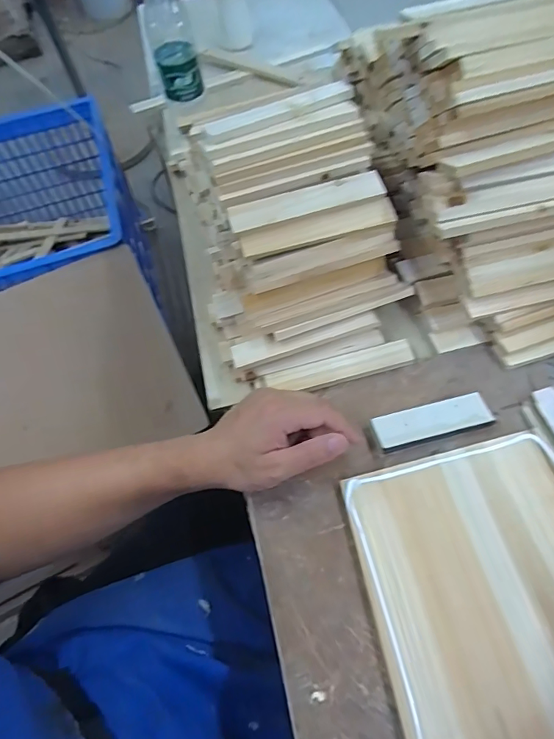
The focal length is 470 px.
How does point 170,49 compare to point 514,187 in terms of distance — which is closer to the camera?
point 514,187

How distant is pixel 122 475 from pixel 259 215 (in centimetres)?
26.4

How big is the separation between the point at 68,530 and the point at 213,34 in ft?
3.980

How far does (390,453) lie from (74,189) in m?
1.493

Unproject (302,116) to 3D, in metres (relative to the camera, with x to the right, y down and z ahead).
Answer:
(0.025, -0.243, 0.435)

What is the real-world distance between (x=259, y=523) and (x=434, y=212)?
0.325 m

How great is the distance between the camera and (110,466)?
0.417 meters

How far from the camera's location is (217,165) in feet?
1.385

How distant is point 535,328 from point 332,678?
37.4cm

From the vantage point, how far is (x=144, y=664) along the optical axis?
42.6 cm

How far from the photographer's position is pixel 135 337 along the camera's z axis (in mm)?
1022

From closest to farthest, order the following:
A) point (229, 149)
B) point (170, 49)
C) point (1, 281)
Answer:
point (229, 149) < point (170, 49) < point (1, 281)

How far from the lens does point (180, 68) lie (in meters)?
0.628

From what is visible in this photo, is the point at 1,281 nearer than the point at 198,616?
No

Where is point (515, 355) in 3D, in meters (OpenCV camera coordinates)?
(0.246, -0.016, 0.482)

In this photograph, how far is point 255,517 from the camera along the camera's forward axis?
0.436 m

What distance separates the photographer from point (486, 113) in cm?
39.6

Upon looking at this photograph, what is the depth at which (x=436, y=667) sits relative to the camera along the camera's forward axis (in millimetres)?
395

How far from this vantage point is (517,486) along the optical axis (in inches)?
16.65

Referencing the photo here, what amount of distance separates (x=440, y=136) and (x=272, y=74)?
53.9cm

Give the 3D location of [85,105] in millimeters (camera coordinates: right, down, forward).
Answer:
(-543, -750, 1293)

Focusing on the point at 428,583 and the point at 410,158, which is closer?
the point at 428,583

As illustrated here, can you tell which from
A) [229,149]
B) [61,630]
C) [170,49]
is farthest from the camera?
[170,49]
